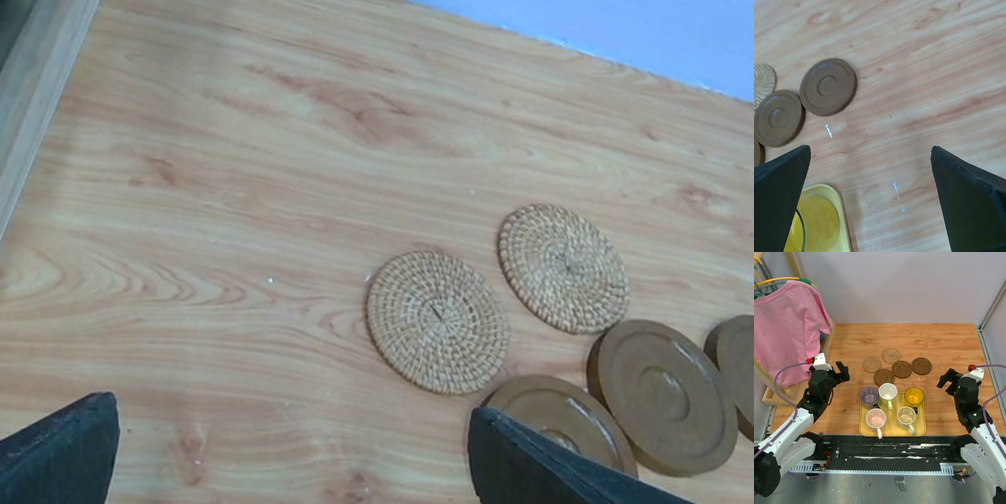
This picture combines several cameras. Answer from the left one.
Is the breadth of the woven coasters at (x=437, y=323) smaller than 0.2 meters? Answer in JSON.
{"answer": true}
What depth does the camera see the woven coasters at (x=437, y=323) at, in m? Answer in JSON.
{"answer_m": 0.381}
